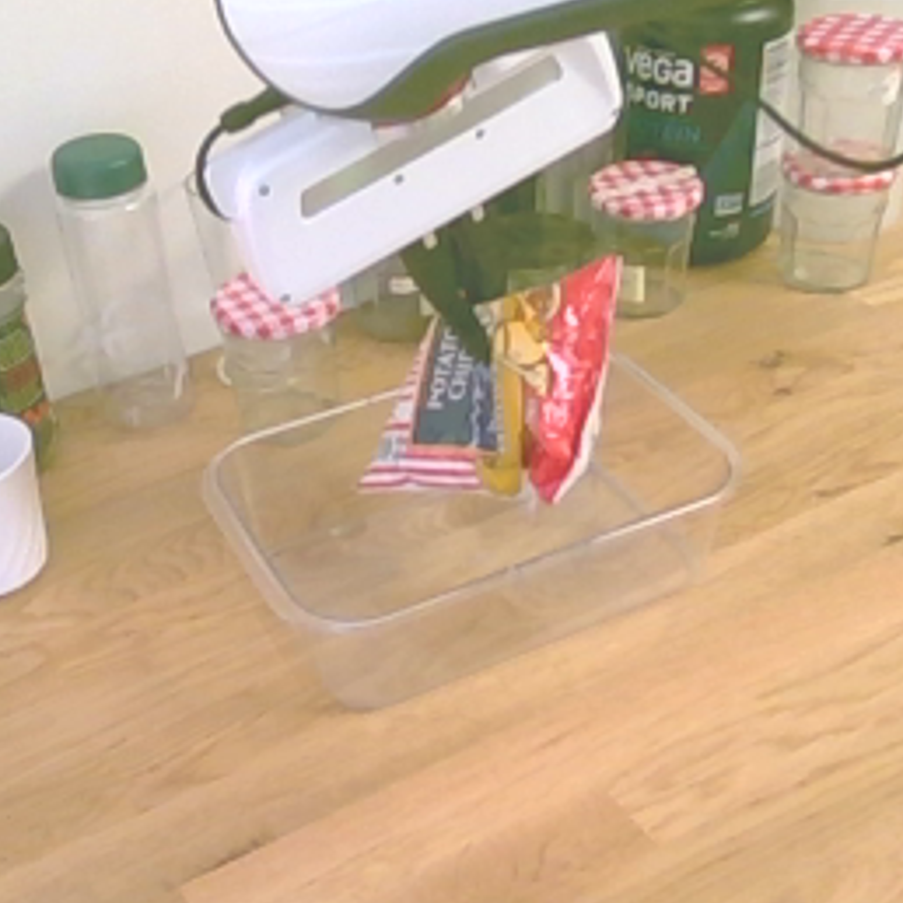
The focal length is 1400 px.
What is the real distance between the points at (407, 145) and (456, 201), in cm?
4.1
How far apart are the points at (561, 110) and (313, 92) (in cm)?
22.8
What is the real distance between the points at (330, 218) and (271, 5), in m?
0.195
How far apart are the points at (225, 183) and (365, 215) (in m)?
0.067
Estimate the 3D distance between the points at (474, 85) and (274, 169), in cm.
10.1
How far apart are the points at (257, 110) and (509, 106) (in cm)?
12.1
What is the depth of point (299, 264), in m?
0.645
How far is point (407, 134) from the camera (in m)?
0.635
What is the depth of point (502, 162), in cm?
66.3
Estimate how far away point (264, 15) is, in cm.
45.1
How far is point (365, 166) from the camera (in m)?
0.635
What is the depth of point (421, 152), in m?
0.641
